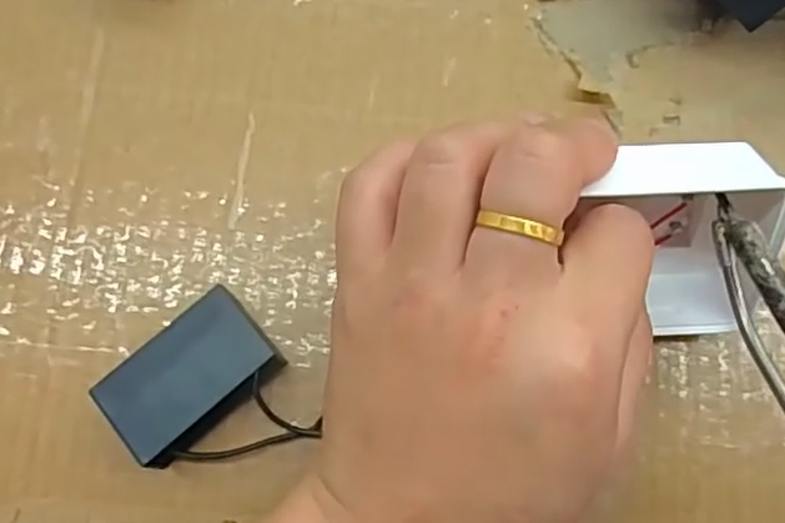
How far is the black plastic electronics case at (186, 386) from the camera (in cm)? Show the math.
Edge pixels: (118, 437), (256, 322)
Physical size: about 5.3 cm
Size in the image = sqrt((256 - 118)^2 + (437 - 322)^2) = 180 px
Focal length: about 740 px
Depth = focal length * physical size / size in the image = 740 * 5.3 / 180 = 21.8 cm
